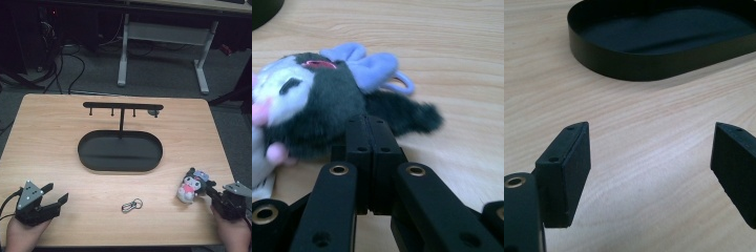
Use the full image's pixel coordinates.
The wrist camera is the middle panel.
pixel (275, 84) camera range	0.102 meters
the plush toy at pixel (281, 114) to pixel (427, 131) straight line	0.072 meters
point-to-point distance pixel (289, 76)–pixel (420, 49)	0.129 meters
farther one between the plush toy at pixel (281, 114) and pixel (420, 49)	pixel (420, 49)
